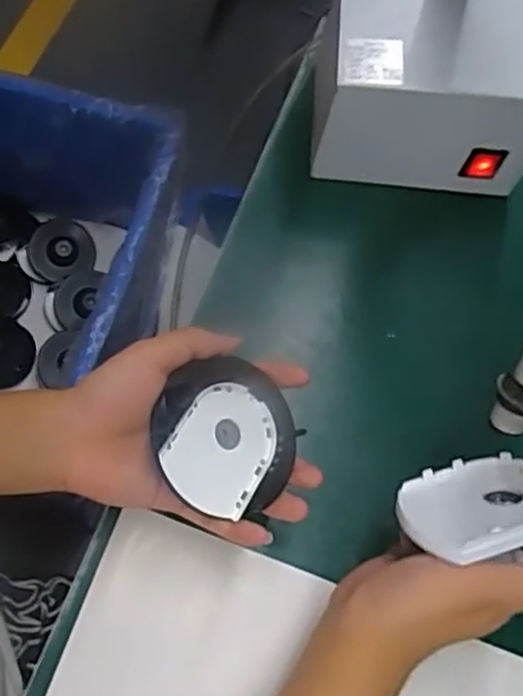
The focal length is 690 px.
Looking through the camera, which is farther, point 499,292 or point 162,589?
point 499,292

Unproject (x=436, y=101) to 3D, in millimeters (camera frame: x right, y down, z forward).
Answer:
(113, -169, 505)

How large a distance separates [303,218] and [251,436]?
22.0cm

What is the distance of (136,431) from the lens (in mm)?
387

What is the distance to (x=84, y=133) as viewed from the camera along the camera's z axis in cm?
79.9

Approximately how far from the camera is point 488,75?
1.642 ft

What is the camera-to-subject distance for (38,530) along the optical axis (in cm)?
56.1

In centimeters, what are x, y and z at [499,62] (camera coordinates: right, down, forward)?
(15.3, -19.3, 50.5)

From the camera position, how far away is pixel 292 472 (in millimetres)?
422

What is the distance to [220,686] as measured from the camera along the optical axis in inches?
16.83

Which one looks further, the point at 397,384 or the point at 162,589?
the point at 397,384

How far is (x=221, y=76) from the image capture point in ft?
5.080

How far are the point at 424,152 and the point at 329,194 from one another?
7.6cm

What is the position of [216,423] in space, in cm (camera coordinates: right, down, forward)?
(-3.0, 4.5, 40.8)

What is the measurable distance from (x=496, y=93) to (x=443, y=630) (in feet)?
1.140

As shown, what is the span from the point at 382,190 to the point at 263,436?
0.260m

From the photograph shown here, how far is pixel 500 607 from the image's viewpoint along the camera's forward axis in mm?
349

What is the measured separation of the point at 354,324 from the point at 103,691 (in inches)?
12.16

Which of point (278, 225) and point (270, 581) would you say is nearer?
point (270, 581)

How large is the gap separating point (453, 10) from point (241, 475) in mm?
370

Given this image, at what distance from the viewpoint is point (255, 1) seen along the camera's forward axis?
4.781ft
